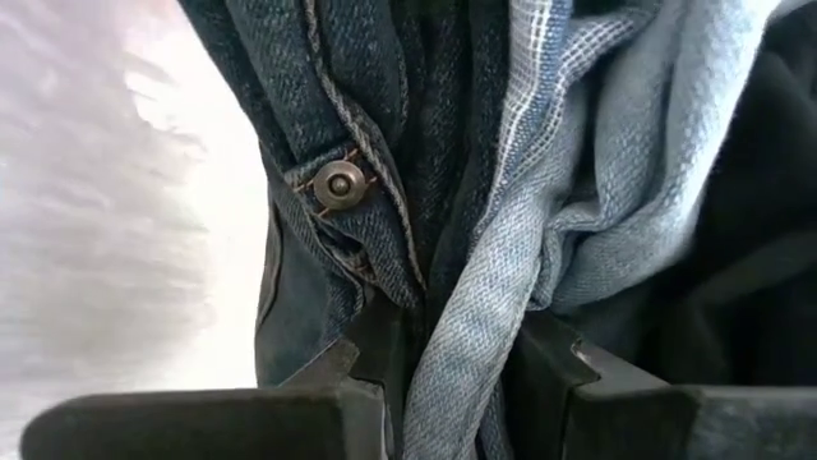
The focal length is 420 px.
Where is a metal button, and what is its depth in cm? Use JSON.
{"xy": [338, 183], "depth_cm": 8.7}
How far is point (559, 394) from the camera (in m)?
0.064
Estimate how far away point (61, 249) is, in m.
0.205
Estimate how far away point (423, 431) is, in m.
0.078
